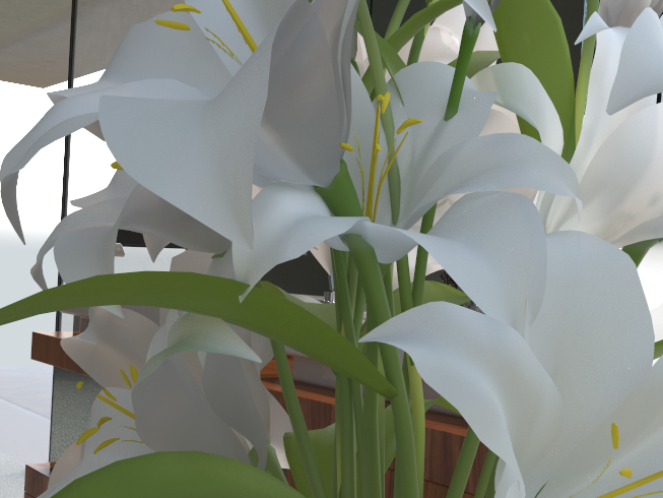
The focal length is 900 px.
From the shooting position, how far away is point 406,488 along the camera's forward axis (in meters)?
0.39

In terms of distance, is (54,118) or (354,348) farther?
(354,348)

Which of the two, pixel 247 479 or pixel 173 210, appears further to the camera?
pixel 173 210

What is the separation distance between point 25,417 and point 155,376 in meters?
5.22

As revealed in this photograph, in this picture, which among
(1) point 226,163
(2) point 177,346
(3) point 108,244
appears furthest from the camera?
(3) point 108,244

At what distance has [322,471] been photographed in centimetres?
55

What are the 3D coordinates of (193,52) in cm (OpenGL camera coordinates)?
(-6, 8, -40)

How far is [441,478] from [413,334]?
1.11 metres

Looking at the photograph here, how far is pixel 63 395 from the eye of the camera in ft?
8.70

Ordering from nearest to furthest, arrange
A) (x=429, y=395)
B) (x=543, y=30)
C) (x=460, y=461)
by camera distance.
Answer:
(x=460, y=461)
(x=543, y=30)
(x=429, y=395)

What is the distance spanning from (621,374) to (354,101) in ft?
0.54

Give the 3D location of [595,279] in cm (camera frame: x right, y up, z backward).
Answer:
(11, -1, -36)

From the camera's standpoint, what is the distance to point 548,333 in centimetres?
34

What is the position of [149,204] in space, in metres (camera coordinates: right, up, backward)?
(-0.08, 0.02, -0.41)

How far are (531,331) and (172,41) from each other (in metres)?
0.20

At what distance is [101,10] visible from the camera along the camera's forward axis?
30.3 feet

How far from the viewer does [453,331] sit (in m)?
0.30

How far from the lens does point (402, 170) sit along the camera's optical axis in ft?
1.35

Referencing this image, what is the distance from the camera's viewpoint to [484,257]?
13.0 inches

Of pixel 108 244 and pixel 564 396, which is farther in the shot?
pixel 108 244

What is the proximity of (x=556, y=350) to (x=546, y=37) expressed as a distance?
0.60ft

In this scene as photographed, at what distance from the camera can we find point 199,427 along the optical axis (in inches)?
16.2

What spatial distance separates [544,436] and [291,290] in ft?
7.16
